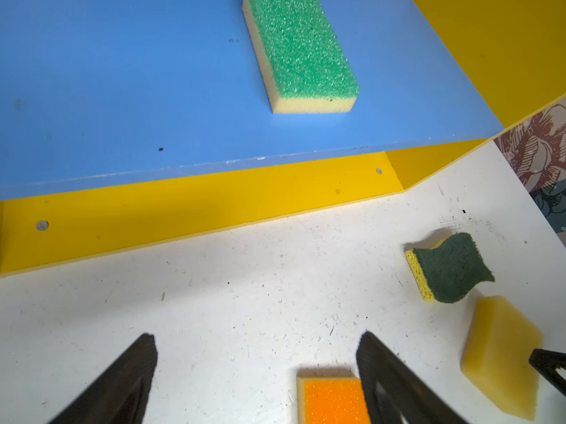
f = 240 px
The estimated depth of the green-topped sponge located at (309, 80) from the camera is 7 in.
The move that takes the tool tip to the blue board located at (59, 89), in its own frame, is 5 in left, 3 in up and 4 in forward.
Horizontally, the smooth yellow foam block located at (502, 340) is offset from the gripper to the right.
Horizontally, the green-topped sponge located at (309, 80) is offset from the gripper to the right.
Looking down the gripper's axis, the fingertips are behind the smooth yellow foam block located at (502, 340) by 5 in.
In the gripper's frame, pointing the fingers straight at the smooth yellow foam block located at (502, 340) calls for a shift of 12 in right and 7 in down.
